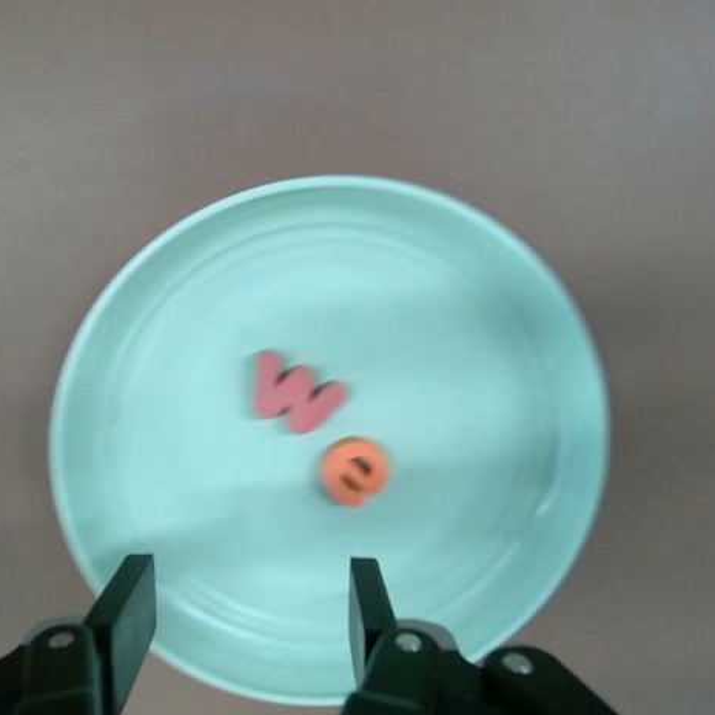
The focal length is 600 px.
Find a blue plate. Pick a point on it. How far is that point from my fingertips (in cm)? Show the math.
Where the fingertips would meet: at (254, 589), depth: about 16.4 cm
Blue plate: at (384, 285), depth: about 21.8 cm
Forward = object depth - fingertip depth = 21.8 - 16.4 = 5.4 cm
Right of the fingertips: about 4.4 cm
Down from the fingertips: about -9.1 cm
Distance = sqrt(forward^2 + right^2 + down^2) = sqrt(5.4^2 + 4.4^2 + (-9.1)^2) = 11.5 cm
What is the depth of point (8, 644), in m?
0.25
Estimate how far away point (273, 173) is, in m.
0.22
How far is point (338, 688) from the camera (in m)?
0.24
